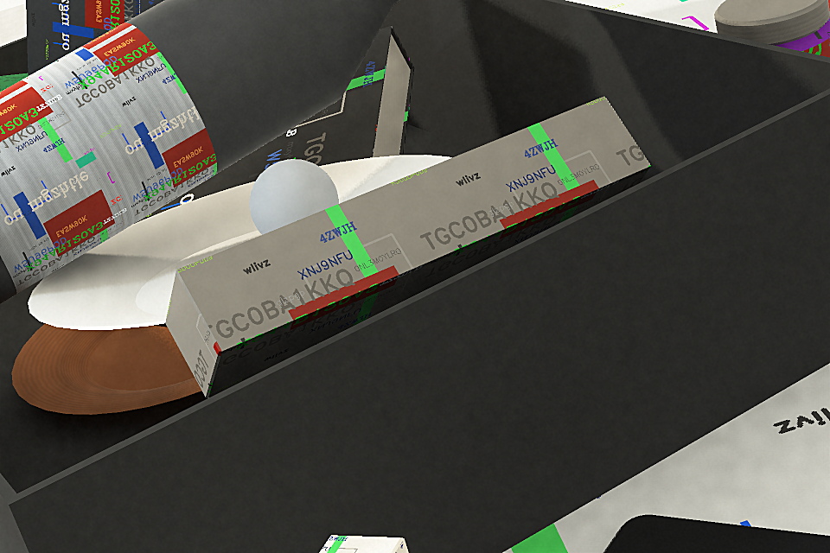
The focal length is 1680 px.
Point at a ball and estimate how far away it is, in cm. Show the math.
Position in the image: (290, 193)
Opposite edges: (249, 206), (328, 174)
Apparent size = √((328 - 249)² + (206 - 174)²) = 85 px
Real size ≈ 4.0 cm
Depth = focal length · real size / apparent size = 1680 · 4.0 / 85 = 79.1 cm
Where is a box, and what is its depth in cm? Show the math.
Position in the image: (392, 243)
Opposite edges: (175, 342), (620, 120)
Apparent size = √((620 - 175)² + (342 - 120)²) = 497 px
Real size ≈ 20.7 cm
Depth = focal length · real size / apparent size = 1680 · 20.7 / 497 = 70.0 cm
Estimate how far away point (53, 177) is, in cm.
78.6
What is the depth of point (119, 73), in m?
0.80
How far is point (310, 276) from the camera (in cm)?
64.4
